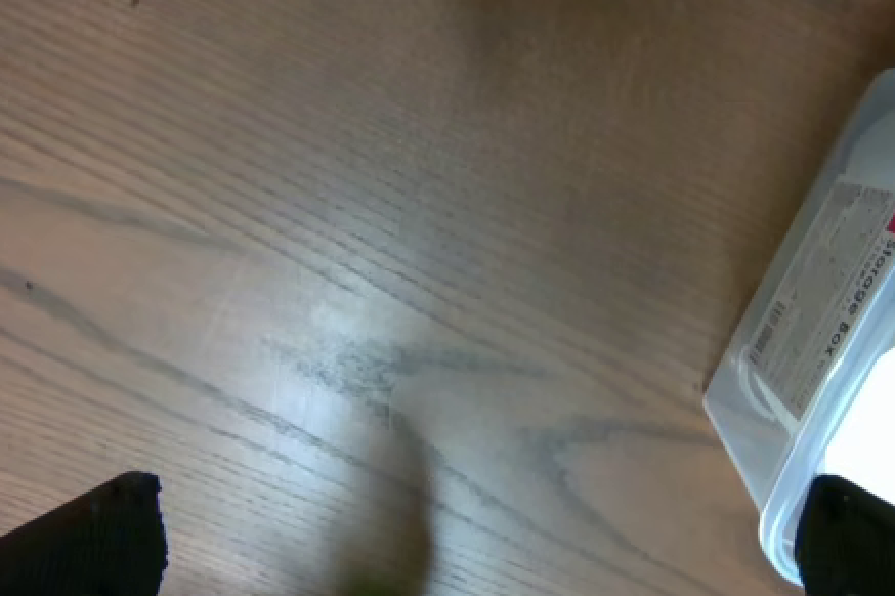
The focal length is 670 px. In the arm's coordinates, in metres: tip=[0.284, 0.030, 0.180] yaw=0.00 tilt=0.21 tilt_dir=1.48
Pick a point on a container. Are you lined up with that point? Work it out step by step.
Container: pixel (865, 250)
Spot straight below the gripper: (461, 245)
Gap right in the picture ~ 0.128 m
Gap up in the picture ~ 0.014 m
Picture right, in the arm's axes = (cos(yaw), sin(yaw)) = (cos(0.00), sin(0.00)) = (1.000, 0.000)
Picture up, in the arm's axes = (-sin(yaw), cos(yaw)) = (0.000, 1.000)
Move = gap right * picture right + gap up * picture up = 0.128 * (1.000, 0.000) + 0.014 * (0.000, 1.000) = (0.128, 0.014) m
Goal = tip + move = (0.284, 0.030) + (0.128, 0.014) = (0.412, 0.044) m
Distance to move = sqrt(0.128**2 + 0.014**2) = 0.129 m
Lined up (within 0.02 m)? 0.129 >= 0.02, so no
